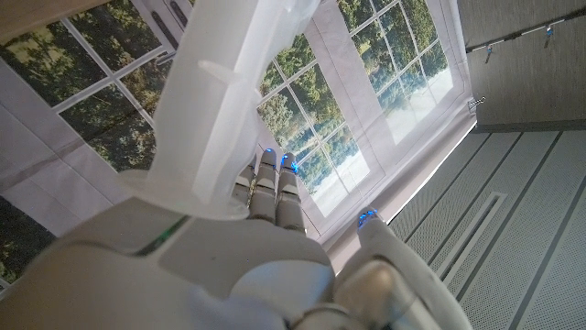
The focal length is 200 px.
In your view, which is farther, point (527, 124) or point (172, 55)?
point (527, 124)

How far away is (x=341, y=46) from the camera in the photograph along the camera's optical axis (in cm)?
62.6

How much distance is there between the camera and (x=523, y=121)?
1.688 meters

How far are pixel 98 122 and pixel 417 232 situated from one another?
67.04 inches

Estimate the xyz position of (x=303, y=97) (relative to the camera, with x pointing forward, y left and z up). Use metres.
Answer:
(0.595, -0.020, 0.200)

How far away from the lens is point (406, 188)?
0.817 metres

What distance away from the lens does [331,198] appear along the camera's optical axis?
68.0 cm

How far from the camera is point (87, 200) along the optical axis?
1.379ft

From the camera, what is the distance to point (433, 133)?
849 mm

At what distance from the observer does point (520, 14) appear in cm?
133.0

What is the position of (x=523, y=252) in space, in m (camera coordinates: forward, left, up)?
(1.076, -1.190, -0.389)

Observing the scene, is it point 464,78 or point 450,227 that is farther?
point 450,227

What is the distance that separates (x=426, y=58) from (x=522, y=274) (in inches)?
43.14

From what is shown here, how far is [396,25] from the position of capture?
2.318ft

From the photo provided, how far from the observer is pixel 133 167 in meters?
0.445

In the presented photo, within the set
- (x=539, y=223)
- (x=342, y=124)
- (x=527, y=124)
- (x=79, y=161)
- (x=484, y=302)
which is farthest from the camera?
(x=527, y=124)

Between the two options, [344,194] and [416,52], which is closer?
[344,194]

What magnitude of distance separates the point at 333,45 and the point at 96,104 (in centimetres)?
59.6

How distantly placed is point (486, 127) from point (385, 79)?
1.865m

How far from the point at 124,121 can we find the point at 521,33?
88.10 inches

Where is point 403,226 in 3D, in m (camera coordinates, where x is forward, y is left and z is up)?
(1.530, -0.797, -0.376)

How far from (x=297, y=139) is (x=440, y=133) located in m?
0.669

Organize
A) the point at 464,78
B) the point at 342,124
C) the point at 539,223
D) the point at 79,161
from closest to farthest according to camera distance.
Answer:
the point at 79,161
the point at 342,124
the point at 464,78
the point at 539,223
